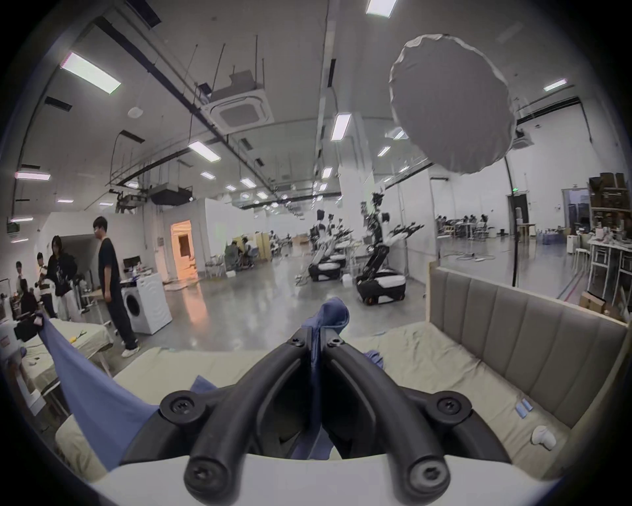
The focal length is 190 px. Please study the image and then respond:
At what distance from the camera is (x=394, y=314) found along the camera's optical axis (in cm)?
209.8

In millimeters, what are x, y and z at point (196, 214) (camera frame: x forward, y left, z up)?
(6280, 4652, 1500)

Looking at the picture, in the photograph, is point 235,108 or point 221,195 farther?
point 221,195

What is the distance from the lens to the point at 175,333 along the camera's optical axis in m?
2.044

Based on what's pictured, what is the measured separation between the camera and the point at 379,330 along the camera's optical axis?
1.819 m

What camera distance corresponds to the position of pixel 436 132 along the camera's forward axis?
81.5 cm

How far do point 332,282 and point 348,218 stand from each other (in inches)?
114.51

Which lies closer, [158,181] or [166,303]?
[166,303]

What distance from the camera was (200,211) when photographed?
629.2 cm

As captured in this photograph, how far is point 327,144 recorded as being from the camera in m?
6.424

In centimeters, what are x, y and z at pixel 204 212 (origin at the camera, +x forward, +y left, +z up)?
(629.5, 426.2, 156.4)

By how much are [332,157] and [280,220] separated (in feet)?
10.992

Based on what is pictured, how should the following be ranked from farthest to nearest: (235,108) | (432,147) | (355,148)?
1. (355,148)
2. (235,108)
3. (432,147)

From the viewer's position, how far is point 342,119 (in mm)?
3360

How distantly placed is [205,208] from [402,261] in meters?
6.793

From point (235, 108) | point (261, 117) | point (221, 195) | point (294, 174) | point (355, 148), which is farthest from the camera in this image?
point (294, 174)

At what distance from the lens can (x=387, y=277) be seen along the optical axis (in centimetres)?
249.5

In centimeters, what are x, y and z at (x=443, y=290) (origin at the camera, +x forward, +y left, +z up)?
(84.3, -68.6, -19.9)

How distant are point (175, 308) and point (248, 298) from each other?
165.9 cm

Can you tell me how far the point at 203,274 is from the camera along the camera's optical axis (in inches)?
254.11

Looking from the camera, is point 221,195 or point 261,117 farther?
point 221,195

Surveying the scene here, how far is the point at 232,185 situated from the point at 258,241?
2716 mm

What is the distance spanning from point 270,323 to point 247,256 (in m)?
4.981
